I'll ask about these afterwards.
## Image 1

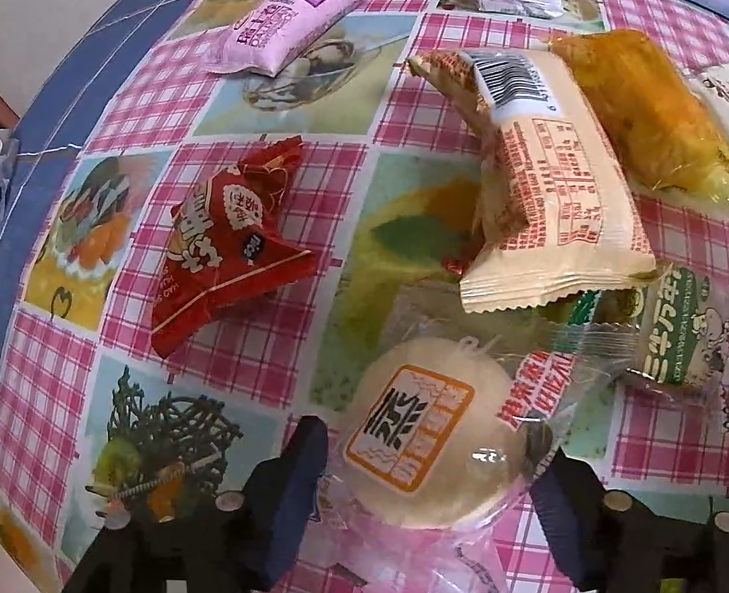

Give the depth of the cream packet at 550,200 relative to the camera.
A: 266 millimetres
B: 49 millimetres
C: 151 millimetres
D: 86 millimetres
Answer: D
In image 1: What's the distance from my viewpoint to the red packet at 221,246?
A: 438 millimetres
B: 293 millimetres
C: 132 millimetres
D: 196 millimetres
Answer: C
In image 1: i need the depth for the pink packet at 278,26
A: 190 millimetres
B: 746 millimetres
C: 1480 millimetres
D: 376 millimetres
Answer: A
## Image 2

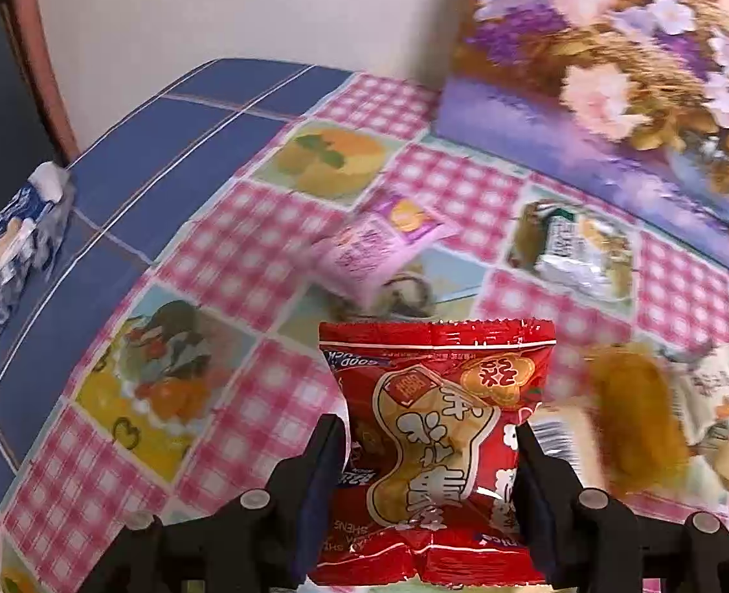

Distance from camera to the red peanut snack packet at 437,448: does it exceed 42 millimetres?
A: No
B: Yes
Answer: B
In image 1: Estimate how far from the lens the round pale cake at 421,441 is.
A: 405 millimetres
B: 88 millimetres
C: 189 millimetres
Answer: B
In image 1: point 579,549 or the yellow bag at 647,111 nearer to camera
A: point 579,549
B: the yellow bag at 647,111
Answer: A
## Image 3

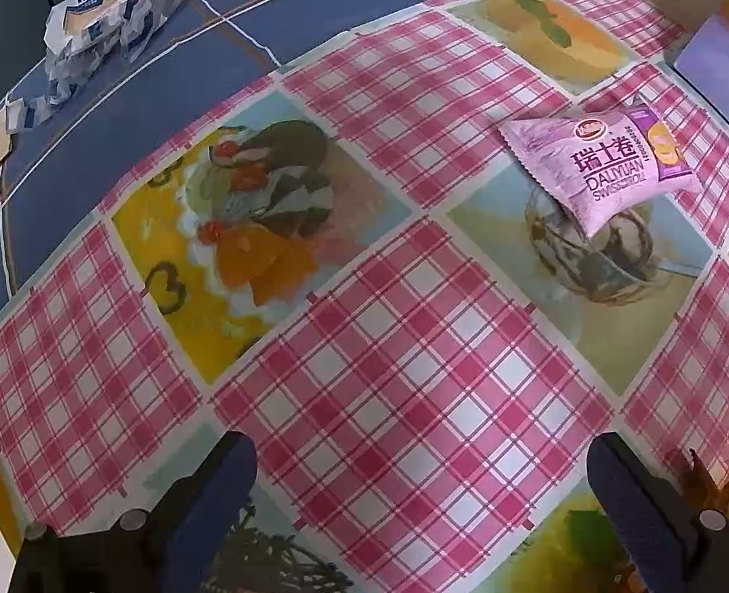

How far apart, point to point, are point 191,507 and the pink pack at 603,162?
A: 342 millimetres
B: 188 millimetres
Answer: B
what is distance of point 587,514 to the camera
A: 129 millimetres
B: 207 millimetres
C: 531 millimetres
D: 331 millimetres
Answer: A
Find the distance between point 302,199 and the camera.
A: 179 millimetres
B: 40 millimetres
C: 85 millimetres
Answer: A
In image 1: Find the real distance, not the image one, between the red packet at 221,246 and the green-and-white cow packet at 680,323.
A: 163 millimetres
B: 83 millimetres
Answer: A
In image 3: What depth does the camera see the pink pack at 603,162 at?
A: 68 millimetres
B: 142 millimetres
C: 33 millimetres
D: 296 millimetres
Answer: B
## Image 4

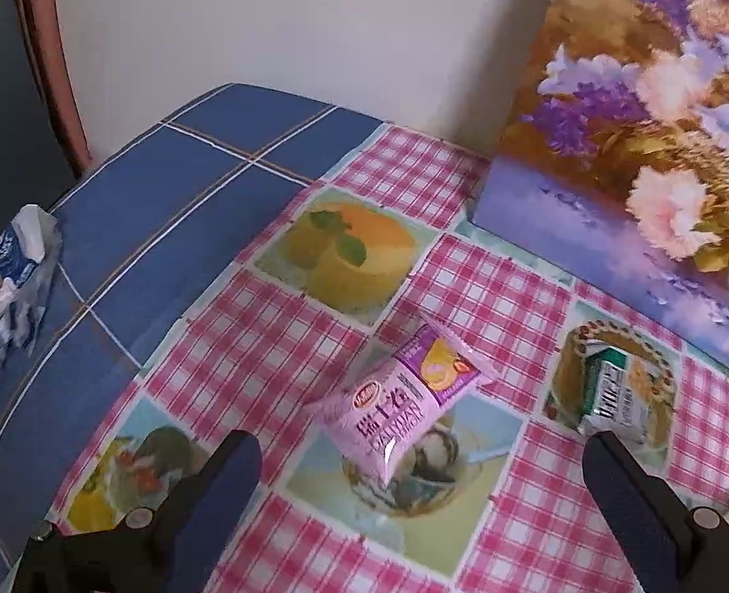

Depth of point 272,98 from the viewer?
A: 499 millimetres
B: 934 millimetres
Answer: A
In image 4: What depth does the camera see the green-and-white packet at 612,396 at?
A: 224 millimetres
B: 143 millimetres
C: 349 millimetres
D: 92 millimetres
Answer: A
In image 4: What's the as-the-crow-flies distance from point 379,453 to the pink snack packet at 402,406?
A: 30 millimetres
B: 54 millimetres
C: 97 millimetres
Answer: A
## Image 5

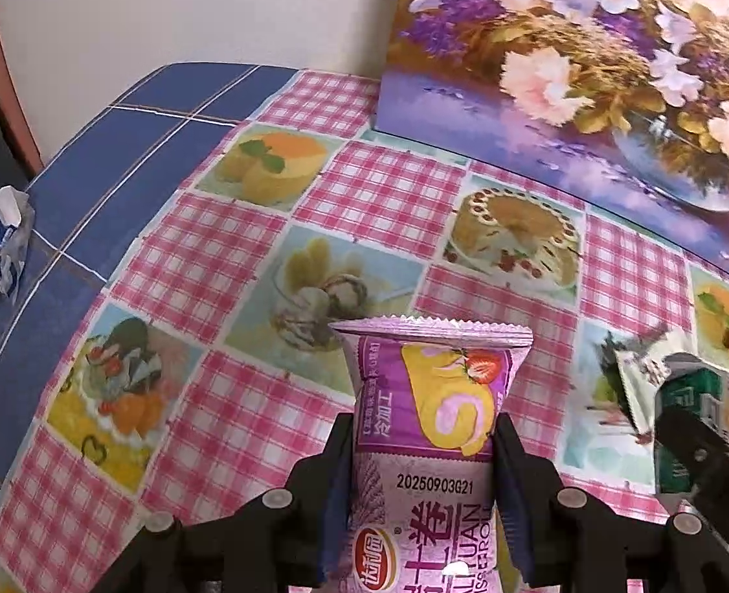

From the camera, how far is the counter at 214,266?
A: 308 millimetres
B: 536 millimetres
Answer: A
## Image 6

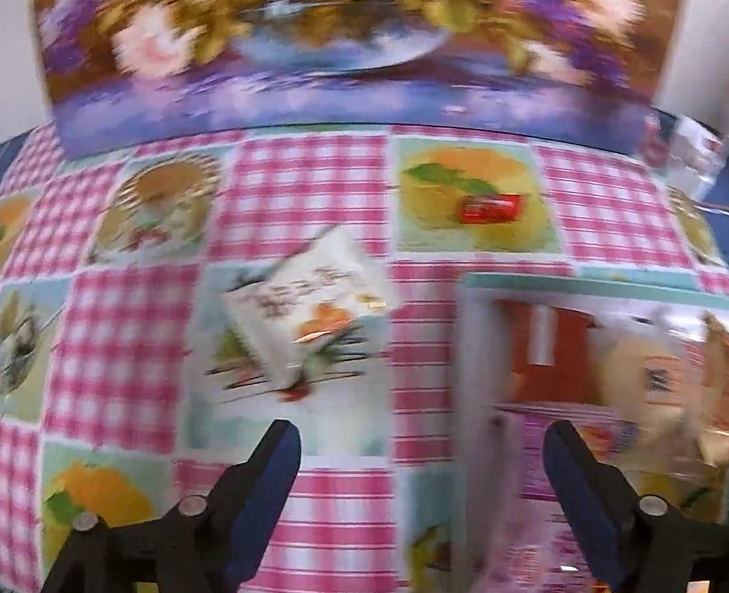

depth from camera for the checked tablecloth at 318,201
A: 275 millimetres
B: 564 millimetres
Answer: A
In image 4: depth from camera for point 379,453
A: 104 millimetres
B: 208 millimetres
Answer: B
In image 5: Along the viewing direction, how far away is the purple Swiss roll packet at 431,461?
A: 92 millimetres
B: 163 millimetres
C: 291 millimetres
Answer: A
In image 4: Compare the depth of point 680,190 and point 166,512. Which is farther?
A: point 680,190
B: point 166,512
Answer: A
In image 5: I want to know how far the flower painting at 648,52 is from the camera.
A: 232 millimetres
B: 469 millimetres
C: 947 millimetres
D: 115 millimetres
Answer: A
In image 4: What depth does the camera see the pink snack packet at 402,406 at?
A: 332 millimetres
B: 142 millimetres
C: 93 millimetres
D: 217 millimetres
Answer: D
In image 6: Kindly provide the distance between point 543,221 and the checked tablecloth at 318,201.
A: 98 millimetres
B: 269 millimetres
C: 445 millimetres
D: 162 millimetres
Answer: D
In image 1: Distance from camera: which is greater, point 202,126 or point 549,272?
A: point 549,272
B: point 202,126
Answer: B
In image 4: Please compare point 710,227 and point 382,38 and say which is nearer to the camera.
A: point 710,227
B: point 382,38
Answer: A
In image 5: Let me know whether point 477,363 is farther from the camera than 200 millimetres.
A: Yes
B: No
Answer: B
